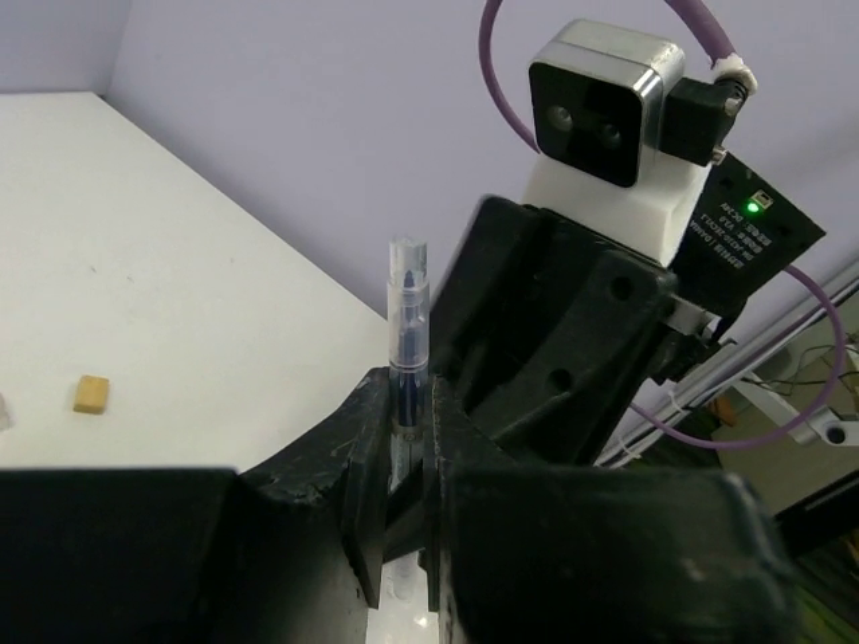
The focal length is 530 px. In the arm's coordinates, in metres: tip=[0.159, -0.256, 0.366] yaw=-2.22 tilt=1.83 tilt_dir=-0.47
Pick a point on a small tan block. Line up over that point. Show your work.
Small tan block: at (90, 399)
Where the gripper would land: below the picture
Error right in the picture ≈ -0.134 m
Error up in the picture ≈ 0.229 m
Picture right, in the arm's axes = (cos(yaw), sin(yaw)) = (cos(-2.22), sin(-2.22)) = (-0.605, -0.797)
Picture up, in the arm's axes = (-sin(yaw), cos(yaw)) = (0.797, -0.605)
Move = error right × picture right + error up × picture up = -0.134 × (-0.605, -0.797) + 0.229 × (0.797, -0.605) = (0.264, -0.032) m
Target = tip + move = (0.159, -0.256) + (0.264, -0.032) = (0.423, -0.288) m
Distance to move = √(0.264² + (-0.032)²) = 0.266 m
Lined up before the move (within 0.02 m)? 0.266 ≥ 0.02, so no
